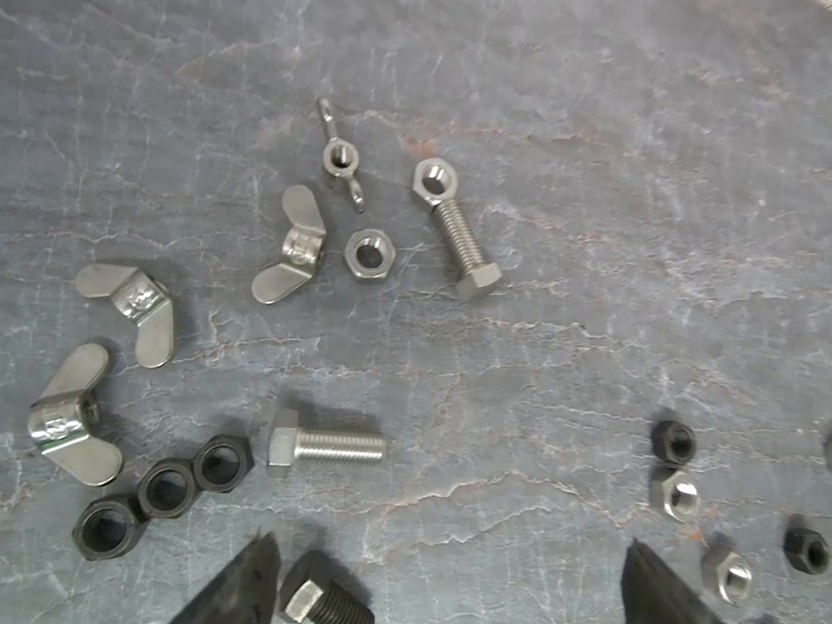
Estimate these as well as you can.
Suppose the silver screw at (299, 443) is centered in the frame; which way should the camera turn to center the shiny silver hex-head bolt at (433, 183) instead, right or left?
a: left
b: right
Answer: b
If the silver screw at (299, 443) were pushed straight toward the shiny silver hex-head bolt at (433, 183), which way would it move from the camera's view, right or left?
a: left
b: right
Answer: b
A scan reads the image's pixels row by row starting from the bottom. Which does it reach first, the shiny silver hex-head bolt at (433, 183) or the silver screw at (299, 443)?
a: the silver screw
b: the shiny silver hex-head bolt
Answer: a
